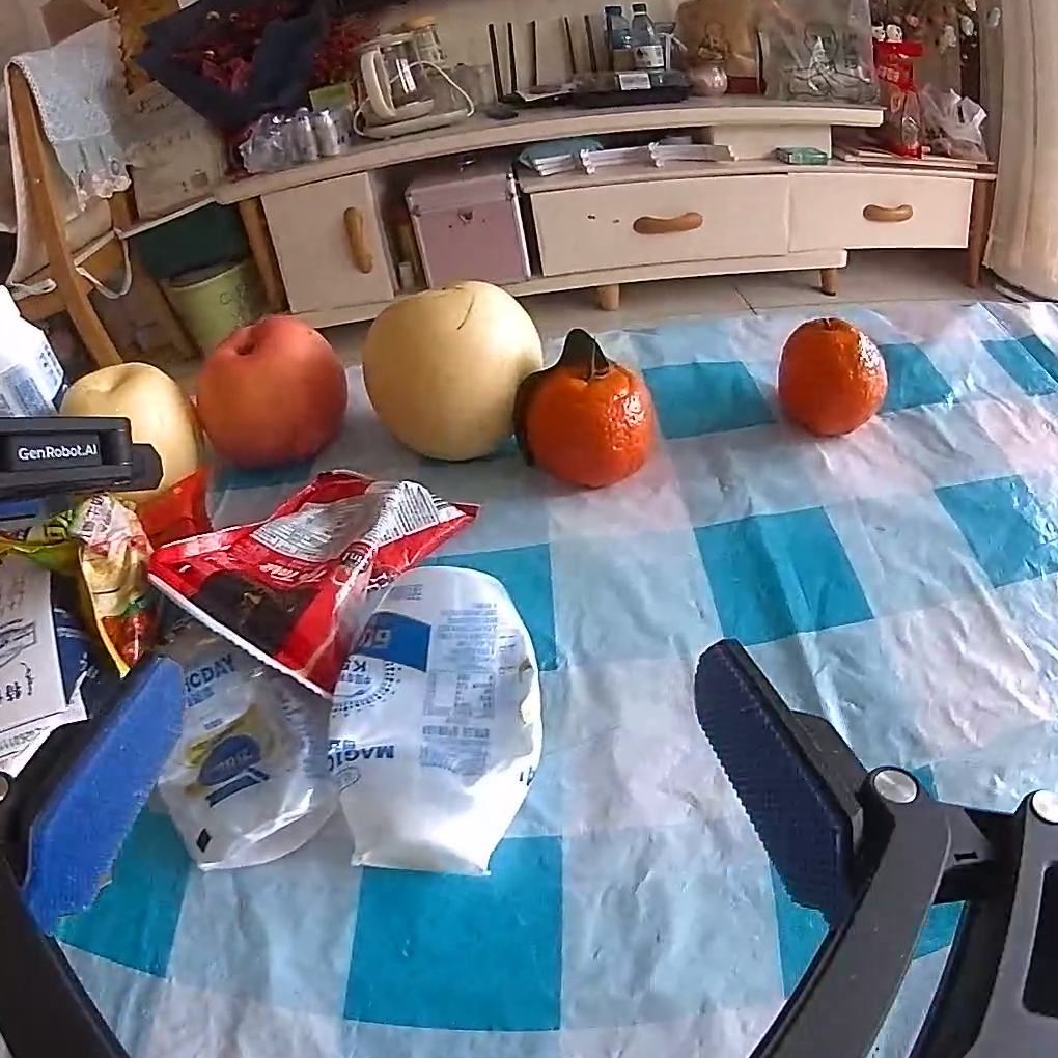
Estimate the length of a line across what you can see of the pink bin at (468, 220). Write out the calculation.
Actual span ≈ 21.3 cm
Edges: (414, 234), (521, 215)
Span in pixels = sqrt((521 - 414)^2 + (234 - 215)^2) = 109 px
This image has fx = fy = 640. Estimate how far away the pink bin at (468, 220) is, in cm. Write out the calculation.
Depth = focal length * actual span / span in pixels = 640 * 21.3 / 109 = 125.1 cm
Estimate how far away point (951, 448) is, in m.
0.218
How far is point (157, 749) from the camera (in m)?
0.094
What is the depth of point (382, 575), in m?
0.214
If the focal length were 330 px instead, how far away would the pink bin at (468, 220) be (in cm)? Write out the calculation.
Depth = focal length * actual span / span in pixels = 330 * 21.3 / 109 = 64.5 cm
